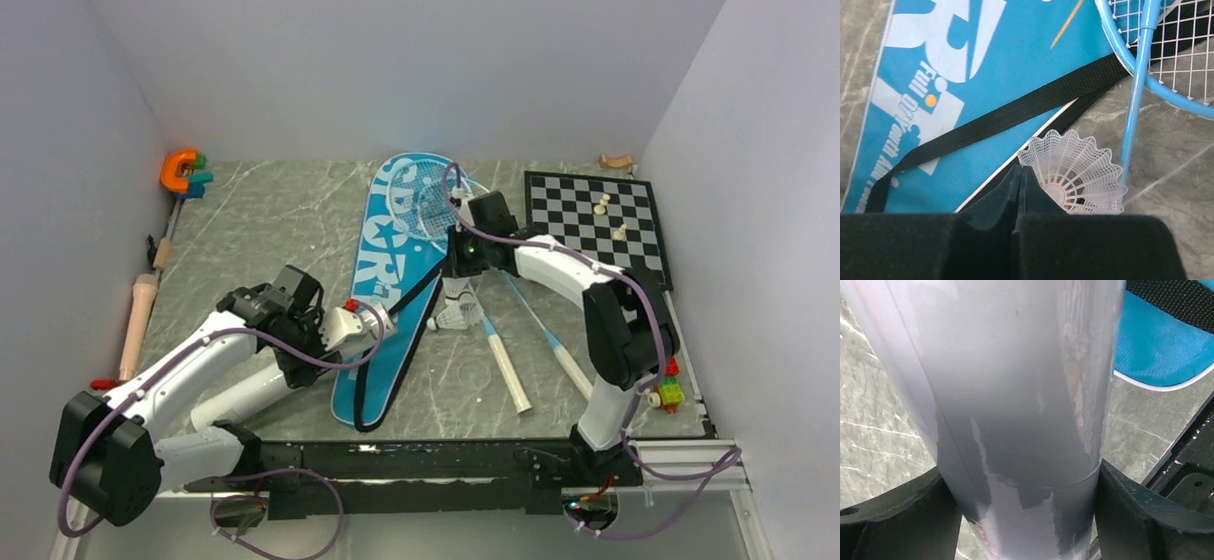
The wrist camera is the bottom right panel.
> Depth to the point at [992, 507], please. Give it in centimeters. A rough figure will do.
Estimated at 10cm.
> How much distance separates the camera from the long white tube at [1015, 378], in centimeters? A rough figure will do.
Roughly 7cm.
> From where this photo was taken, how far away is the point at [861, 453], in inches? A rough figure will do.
Depth: 9in.
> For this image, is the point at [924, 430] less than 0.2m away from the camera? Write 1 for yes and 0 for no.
1
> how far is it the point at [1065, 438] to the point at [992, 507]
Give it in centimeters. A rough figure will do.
4cm
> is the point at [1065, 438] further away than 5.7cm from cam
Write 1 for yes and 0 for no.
1
